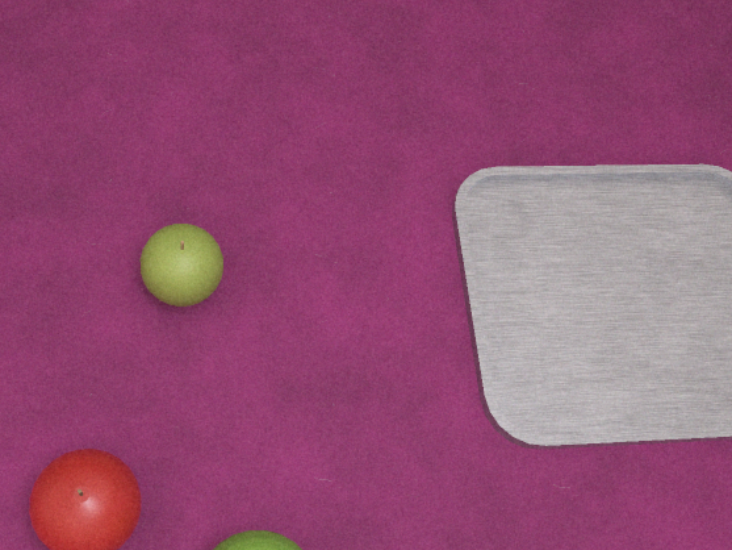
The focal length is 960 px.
1. Which is further into the scene, the tray at (626, 307) or the surface at (59, 471)?
It would be the tray at (626, 307).
2. The surface at (59, 471) to the tray at (626, 307), how far? Roughly is fine.
I get 45 centimeters.
3. Find the depth of the surface at (639, 504). Roughly is fine.
The depth is 72 centimeters.
4. If I'm looking through this camera, how far away is the surface at (237, 496)? Roughly is fine.
About 67 centimeters from the camera.
5. The surface at (656, 188) is how far from the surface at (78, 465)? Roughly is fine.
roughly 52 centimeters
6. Work out how far the surface at (656, 188) is from the camera's viewpoint. Roughly is fine.
Roughly 83 centimeters from the viewpoint.
